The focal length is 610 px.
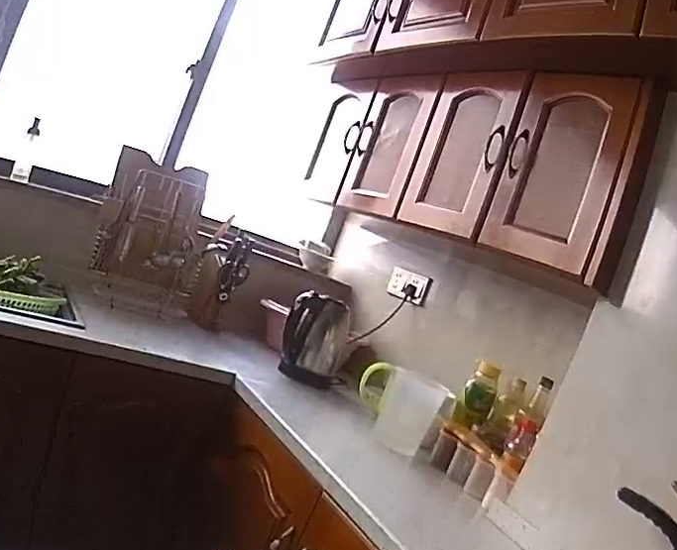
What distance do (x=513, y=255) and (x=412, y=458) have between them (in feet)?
1.658

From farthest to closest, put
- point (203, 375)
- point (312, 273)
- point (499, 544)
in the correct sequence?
point (312, 273) → point (203, 375) → point (499, 544)

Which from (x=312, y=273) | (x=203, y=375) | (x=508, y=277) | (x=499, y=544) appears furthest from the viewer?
(x=312, y=273)

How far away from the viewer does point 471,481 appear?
1.267 metres

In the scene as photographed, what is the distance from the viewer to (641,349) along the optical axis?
3.367 ft

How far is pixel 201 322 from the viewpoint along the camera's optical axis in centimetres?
181.1

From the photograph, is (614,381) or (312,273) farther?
(312,273)

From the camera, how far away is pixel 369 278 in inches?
84.93

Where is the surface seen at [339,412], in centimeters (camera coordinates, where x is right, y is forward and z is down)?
(0.4, 147.2, 33.3)

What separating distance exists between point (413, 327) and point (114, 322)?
3.039 feet

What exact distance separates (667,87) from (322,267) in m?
1.398

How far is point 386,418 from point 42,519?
0.835 m

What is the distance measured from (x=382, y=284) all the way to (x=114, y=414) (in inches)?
43.02

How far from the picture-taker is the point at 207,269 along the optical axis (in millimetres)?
1811

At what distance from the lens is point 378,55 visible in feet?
5.678

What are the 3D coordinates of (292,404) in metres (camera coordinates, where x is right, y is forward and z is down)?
(-0.103, 1.374, 0.295)

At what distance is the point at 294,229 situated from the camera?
221.8 centimetres

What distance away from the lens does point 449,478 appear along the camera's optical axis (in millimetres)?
1313

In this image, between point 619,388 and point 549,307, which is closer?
point 619,388

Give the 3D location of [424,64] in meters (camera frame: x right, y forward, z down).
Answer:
(0.256, 1.655, -0.597)

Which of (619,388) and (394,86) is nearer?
(619,388)

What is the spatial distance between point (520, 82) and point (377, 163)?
1.806 feet

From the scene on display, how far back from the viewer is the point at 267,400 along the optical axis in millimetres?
1310
